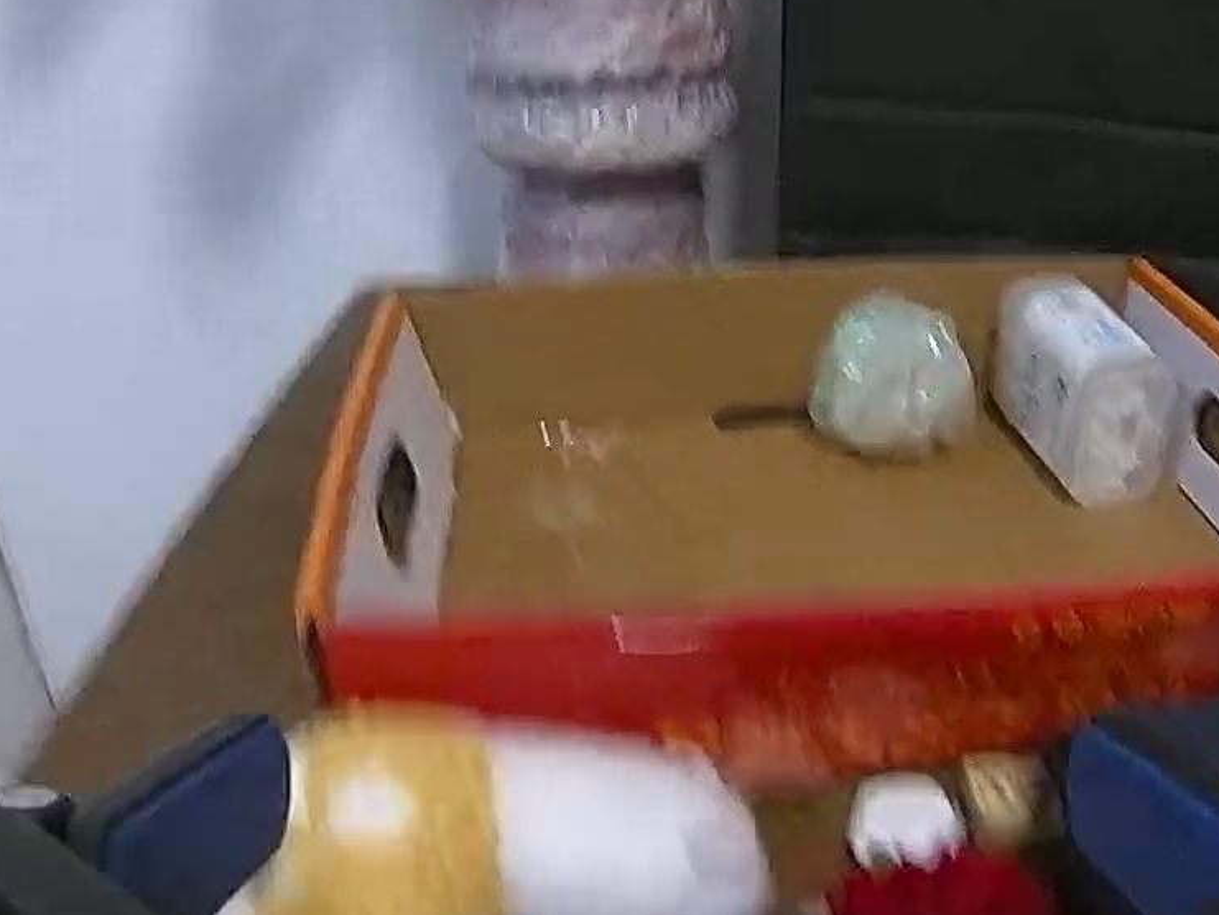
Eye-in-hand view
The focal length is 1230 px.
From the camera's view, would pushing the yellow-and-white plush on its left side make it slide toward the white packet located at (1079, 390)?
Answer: Yes
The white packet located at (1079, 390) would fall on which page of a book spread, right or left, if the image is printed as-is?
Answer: Right
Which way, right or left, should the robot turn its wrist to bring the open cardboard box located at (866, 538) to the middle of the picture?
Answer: Right
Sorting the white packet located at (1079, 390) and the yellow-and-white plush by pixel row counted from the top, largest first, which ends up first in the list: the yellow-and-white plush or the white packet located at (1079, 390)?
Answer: The yellow-and-white plush
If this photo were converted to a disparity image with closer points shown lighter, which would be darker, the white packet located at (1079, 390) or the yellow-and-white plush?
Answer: The white packet
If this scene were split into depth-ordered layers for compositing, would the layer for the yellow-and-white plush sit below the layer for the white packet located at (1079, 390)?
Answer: No
